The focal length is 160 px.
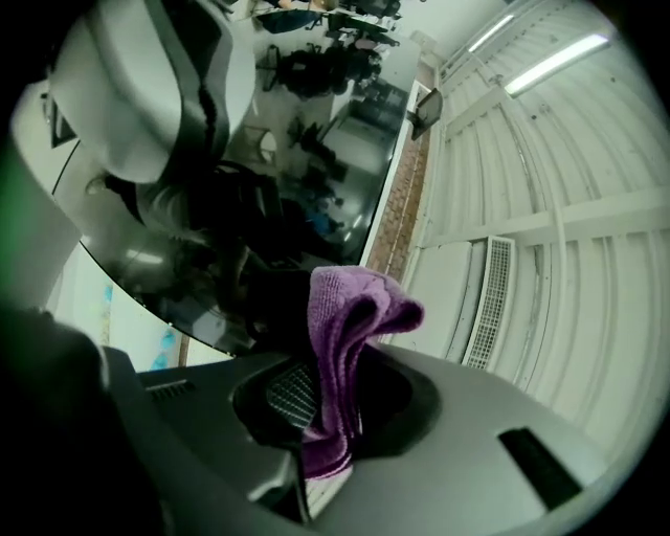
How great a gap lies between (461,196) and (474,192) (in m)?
0.174

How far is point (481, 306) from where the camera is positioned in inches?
27.09

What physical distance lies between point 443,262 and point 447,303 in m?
0.300

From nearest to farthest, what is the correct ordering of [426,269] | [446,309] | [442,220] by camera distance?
[446,309]
[426,269]
[442,220]

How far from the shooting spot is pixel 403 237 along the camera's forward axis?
141.9cm

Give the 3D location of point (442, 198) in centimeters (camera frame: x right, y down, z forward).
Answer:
(127.1, -81.2, 163.9)

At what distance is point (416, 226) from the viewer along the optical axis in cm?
145.4

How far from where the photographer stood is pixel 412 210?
58.56 inches

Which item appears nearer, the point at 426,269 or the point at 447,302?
the point at 447,302

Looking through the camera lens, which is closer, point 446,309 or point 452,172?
point 446,309

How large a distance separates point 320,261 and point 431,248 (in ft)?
4.041

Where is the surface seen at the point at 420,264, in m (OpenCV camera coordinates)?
(0.678, -0.005, 1.215)

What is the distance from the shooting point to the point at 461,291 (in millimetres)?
819

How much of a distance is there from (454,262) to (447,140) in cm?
227.6

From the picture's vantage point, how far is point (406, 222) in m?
1.449

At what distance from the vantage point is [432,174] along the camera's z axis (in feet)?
4.984

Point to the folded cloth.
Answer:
(352, 325)

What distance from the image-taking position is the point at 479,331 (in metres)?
0.649
